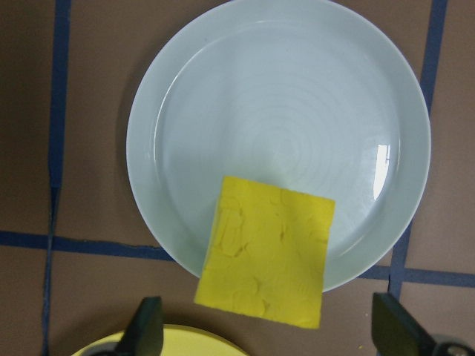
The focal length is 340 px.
1. Along the viewing direction, how far away is the pale blue plate? Use centimetres.
The pale blue plate is at a depth of 22.4 cm.
2. distance camera the yellow block
Use centimetres.
In this image, the depth of the yellow block is roughly 16.6 cm.
3. What's the minimum gripper opening that fits around the yellow block? Use centimetres.
The width of the yellow block is 5.6 cm.
